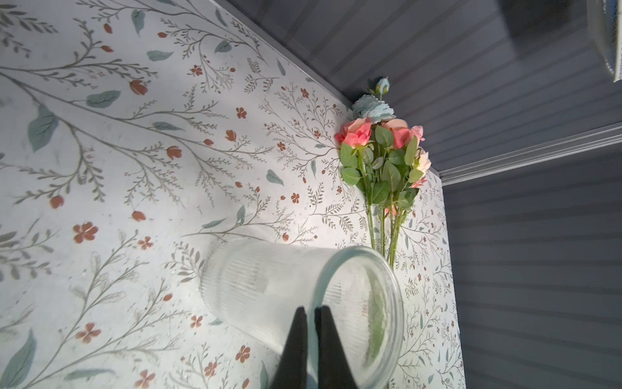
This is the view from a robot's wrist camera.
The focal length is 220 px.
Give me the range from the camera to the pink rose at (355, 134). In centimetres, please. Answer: 42.3 cm or so.
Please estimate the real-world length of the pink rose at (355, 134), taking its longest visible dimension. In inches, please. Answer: I'd guess 2.7 in.
